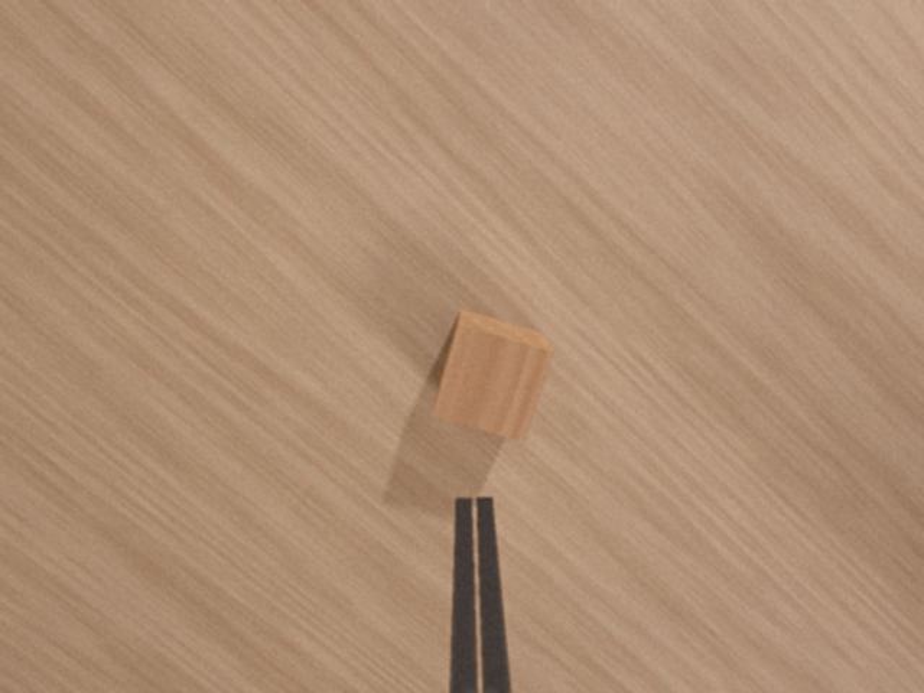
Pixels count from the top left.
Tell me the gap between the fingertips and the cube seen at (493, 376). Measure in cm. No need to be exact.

Roughly 12 centimeters.

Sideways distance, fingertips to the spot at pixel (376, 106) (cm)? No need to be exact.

Left: 4 centimeters.

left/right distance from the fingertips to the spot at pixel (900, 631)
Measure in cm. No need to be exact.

Right: 21 centimeters.

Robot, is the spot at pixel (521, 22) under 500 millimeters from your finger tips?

Yes.

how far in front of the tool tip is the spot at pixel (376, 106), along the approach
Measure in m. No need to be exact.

Roughly 0.15 meters.

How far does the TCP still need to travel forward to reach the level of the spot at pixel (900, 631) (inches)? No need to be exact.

Roughly 6 inches.

